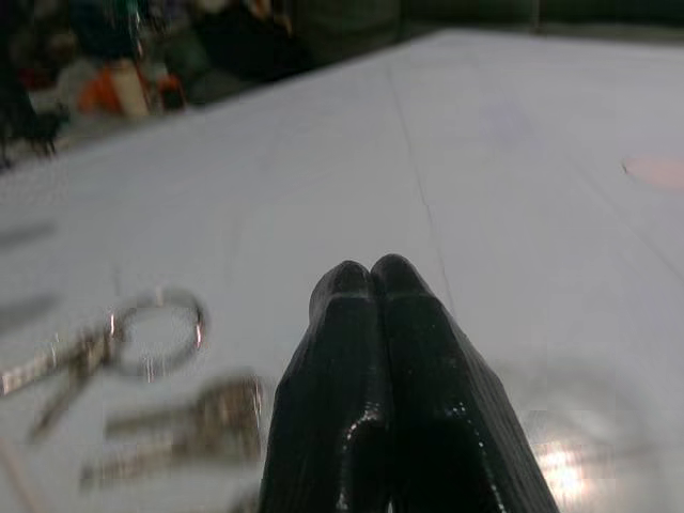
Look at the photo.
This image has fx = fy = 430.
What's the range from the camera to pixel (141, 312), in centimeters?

19.3 cm

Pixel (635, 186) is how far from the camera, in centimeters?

27.7 cm

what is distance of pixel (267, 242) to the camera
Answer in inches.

9.2 in

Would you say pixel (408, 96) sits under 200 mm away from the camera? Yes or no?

No

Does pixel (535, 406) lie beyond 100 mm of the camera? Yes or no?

Yes

